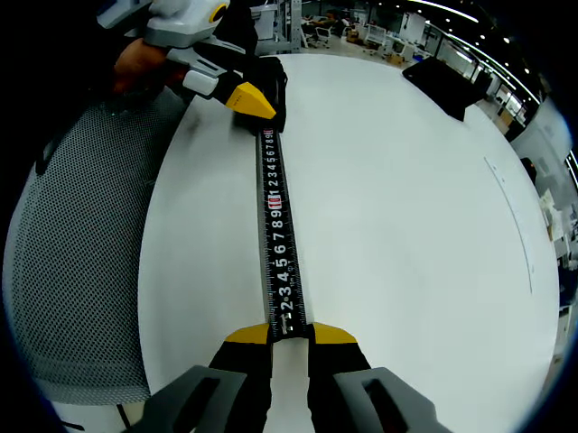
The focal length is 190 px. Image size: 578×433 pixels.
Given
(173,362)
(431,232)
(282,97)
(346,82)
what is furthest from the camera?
(346,82)

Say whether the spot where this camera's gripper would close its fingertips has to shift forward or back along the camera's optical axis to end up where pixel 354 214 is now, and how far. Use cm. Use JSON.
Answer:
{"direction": "forward", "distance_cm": 3.1}

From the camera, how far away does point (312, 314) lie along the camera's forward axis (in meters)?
0.127

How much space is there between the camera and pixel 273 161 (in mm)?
168

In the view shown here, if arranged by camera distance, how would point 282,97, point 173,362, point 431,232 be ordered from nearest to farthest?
1. point 173,362
2. point 431,232
3. point 282,97

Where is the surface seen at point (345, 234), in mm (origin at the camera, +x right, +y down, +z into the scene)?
(44, 5, 150)

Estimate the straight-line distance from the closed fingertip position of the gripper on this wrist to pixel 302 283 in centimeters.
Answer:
2.4

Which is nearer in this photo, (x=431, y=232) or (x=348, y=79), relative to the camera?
(x=431, y=232)

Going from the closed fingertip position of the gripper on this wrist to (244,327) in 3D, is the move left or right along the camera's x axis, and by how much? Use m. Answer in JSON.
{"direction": "left", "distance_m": 0.038}

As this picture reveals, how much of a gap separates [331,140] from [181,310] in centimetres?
21.9

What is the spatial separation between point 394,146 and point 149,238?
0.286 meters

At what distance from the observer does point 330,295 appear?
13.2 centimetres

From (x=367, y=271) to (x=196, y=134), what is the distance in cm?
24.1

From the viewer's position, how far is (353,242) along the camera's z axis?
0.148 meters

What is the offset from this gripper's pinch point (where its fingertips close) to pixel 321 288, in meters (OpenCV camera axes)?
(0.018, -0.018, 0.009)

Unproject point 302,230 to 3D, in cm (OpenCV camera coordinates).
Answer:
(0.9, 0.2, 15.1)

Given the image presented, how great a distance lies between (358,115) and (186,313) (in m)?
0.290

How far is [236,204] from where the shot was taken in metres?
0.160

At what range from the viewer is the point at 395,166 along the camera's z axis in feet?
0.590

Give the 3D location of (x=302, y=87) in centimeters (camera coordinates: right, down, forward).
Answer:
(1.9, -21.9, 23.9)

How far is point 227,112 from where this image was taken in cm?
21.3

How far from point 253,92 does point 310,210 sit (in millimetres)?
129

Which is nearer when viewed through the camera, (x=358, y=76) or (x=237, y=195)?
(x=237, y=195)

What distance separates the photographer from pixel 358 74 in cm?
27.8

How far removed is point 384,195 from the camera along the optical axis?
6.50 inches

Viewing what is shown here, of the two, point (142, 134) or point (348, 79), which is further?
point (348, 79)

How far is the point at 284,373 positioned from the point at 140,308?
0.445ft
